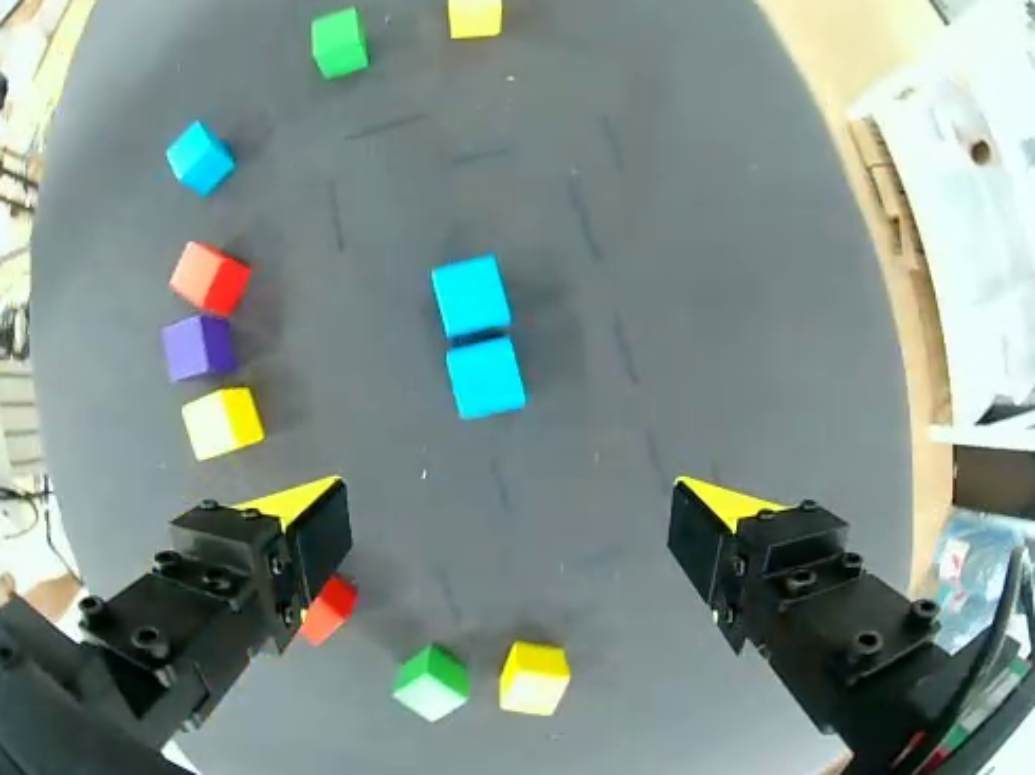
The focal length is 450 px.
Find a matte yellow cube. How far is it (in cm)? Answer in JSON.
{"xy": [223, 422], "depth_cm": 18.5}
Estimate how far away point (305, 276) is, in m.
0.23
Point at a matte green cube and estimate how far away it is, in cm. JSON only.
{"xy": [430, 682], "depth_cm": 17.8}
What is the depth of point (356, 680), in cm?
20.1
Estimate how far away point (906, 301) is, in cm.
104.2
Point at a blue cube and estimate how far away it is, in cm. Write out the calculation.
Position in the image: (485, 375)
Edges: (476, 343), (494, 413)
Apparent span = sqrt((494 - 476)^2 + (413 - 343)^2) = 72 px
Real span: about 3.2 cm
Distance from the camera = focal length * real span / apparent span = 450 * 3.2 / 72 = 20.0 cm
